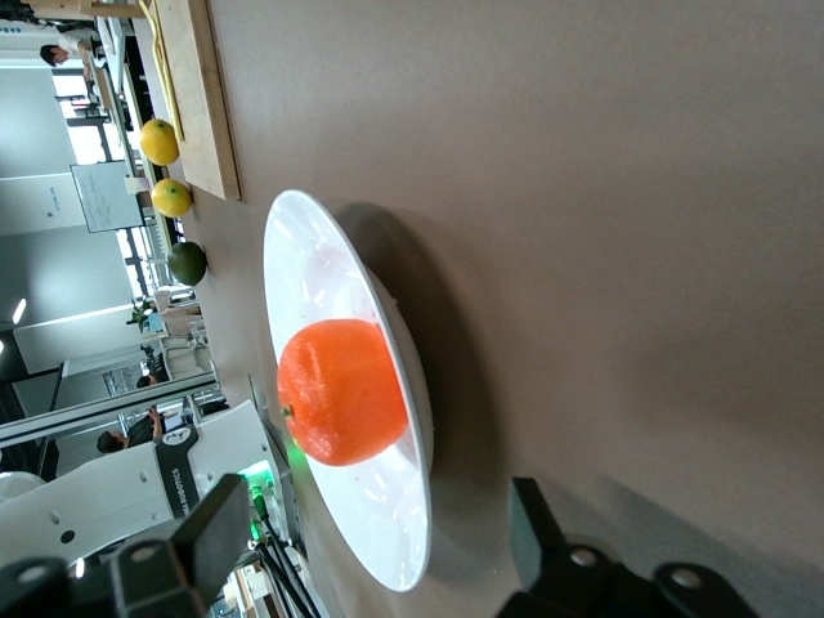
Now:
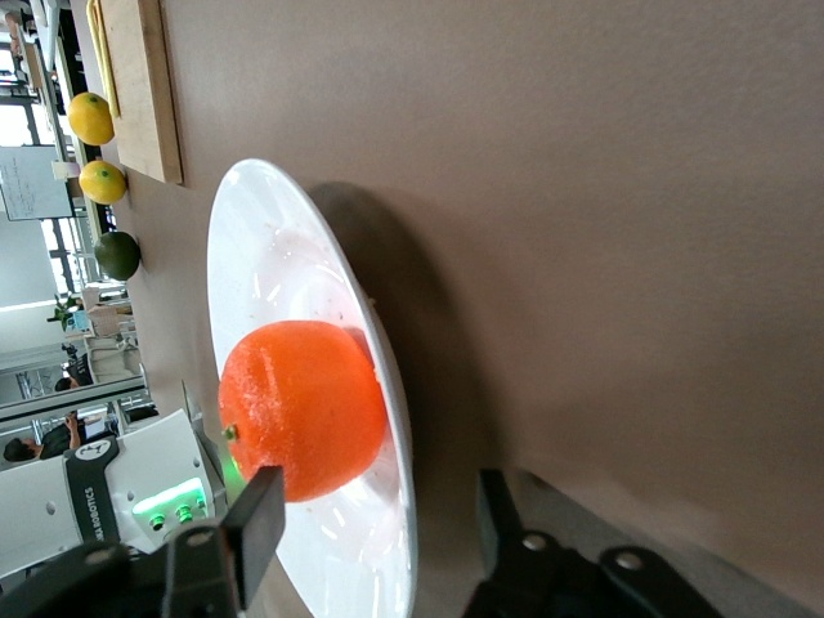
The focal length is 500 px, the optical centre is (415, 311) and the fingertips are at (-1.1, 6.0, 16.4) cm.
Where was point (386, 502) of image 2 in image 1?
[416, 467]
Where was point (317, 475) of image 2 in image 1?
[355, 443]
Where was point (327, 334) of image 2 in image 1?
[360, 329]
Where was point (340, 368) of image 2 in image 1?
[370, 357]
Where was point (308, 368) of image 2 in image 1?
[344, 358]
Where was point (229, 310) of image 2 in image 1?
[284, 312]
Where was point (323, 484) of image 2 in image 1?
[361, 451]
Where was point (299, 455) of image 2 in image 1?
[339, 426]
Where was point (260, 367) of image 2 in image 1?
[307, 358]
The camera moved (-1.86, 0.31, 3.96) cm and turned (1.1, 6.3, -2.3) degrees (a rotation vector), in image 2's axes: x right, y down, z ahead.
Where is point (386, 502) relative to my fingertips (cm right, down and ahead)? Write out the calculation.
Match in image 1: (416, 467)
Lens distortion: small
Without the rotation = (416, 467) rotated by (-1.1, -6.3, 2.3) degrees = (354, 477)
Shift in x = 354 - 386 = -32 px
Pixels from centre = 354 - 415 = -61 px
Depth = (focal length × move right - pixels from centre × move ahead) / shift = (500 × (-1.86) - (-61) × 3.96) / (-32) = (-930 - (-241.56)) / (-32) = -688.44 / (-32) = 21.5 cm
Right of the camera = (x - centre x) × depth / focal length = (386 - 415) × 21.5 / 500 = -1.2 cm
Down from the camera = (y - centre y) × depth / focal length = (502 - 311) × 21.5 / 500 = 8.2 cm
Offset = (right, down, depth) - fingertips = (-1.2, 8.2, 21.5) - (-1.1, 6.0, 16.4) = (-0.1, 2.2, 5.1) cm
Between the fingers? no
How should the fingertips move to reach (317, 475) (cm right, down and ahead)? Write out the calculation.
Match in image 1: (355, 443)
Lens distortion: small
Without the rotation = (355, 443) rotated by (-1.1, -6.3, 2.3) degrees = (292, 452)
Shift in x = 292 - 317 = -25 px
Pixels from centre = 292 - 415 = -123 px
Depth = (focal length × move right - pixels from centre × move ahead) / shift = (500 × (-1.86) - (-123) × 3.96) / (-25) = (-930 - (-487.08)) / (-25) = -442.92 / (-25) = 17.7 cm
Right of the camera = (x - centre x) × depth / focal length = (317 - 415) × 17.7 / 500 = -3.5 cm
Down from the camera = (y - centre y) × depth / focal length = (475 - 311) × 17.7 / 500 = 5.8 cm
Offset = (right, down, depth) - fingertips = (-3.5, 5.8, 17.7) - (-1.1, 6.0, 16.4) = (-2.4, -0.2, 1.3) cm
Between the fingers? maybe
